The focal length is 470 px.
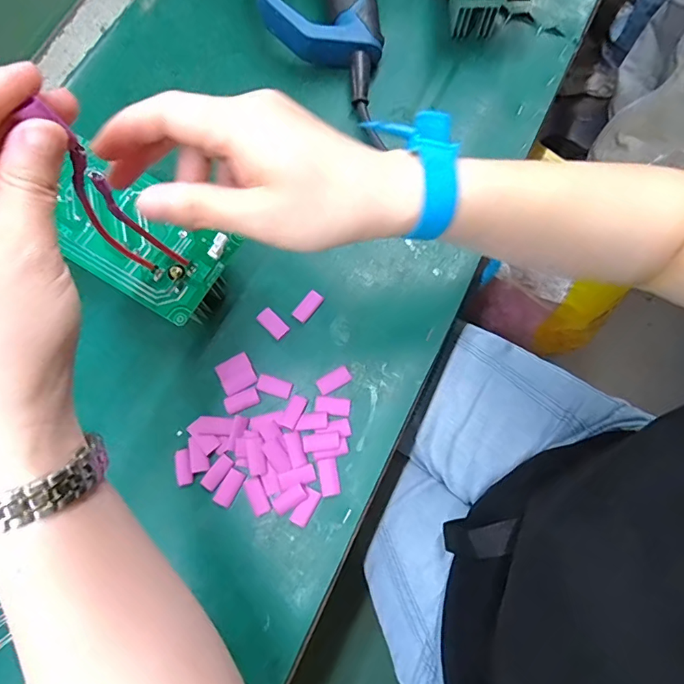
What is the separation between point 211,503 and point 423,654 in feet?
0.902

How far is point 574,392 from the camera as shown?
0.509 meters

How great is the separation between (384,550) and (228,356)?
0.946ft

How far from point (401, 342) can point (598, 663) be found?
21.9 centimetres

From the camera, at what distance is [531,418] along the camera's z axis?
49.2 centimetres

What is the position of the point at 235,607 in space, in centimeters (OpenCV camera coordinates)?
(-7.0, 17.6, 31.4)

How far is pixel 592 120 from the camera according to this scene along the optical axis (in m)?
1.248

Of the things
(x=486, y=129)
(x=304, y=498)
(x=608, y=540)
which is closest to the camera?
(x=608, y=540)

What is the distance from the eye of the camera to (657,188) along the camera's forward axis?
27.8 centimetres

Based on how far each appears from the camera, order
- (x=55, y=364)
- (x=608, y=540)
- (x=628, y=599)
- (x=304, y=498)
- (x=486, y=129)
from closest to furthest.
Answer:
(x=55, y=364) < (x=628, y=599) < (x=608, y=540) < (x=304, y=498) < (x=486, y=129)

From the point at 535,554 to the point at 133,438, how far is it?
0.907ft

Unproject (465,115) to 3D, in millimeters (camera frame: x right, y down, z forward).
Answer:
(107, -196, 411)

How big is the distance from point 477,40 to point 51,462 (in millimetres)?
465

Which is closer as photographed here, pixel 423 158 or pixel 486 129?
pixel 423 158

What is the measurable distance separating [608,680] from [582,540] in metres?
0.070

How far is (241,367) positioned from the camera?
35.1cm

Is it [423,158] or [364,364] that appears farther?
[364,364]

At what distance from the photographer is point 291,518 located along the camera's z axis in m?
0.320

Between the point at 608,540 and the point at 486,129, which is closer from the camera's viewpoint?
the point at 608,540

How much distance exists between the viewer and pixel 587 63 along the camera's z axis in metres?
1.193

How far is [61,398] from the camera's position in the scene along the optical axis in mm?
185

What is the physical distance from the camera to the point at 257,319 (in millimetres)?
362

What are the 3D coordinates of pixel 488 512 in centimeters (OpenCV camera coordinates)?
(12.7, 14.7, 40.9)
